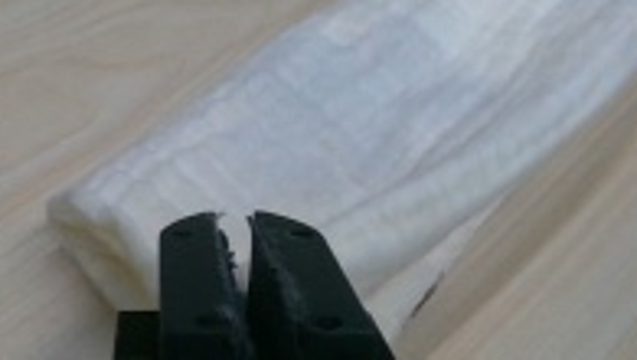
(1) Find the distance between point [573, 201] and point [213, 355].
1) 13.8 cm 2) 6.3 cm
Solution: 1
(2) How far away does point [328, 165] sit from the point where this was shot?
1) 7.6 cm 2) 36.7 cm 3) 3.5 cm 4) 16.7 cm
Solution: 4
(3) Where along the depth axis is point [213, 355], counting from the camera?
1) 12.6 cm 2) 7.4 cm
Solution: 2
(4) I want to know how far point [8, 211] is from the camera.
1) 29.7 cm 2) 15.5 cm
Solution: 2
